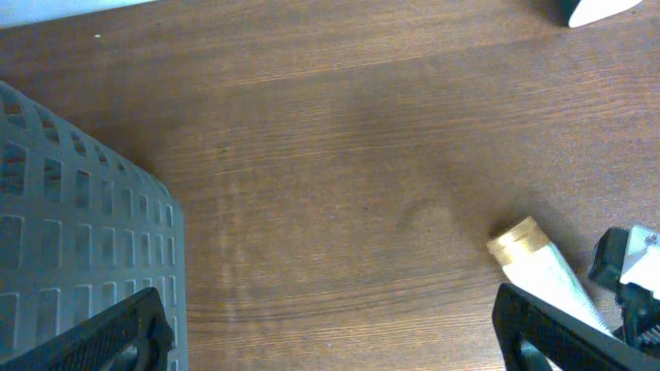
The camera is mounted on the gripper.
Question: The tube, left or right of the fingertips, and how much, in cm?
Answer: 17.4 cm to the right

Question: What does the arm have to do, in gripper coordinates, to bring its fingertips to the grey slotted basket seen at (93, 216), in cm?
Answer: 15.5 cm to the left, then 4.1 cm down, then 11.5 cm forward

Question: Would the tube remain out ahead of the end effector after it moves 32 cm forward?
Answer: No

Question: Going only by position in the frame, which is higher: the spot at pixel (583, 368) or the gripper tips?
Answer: The gripper tips

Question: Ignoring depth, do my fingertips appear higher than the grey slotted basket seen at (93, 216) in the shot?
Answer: No

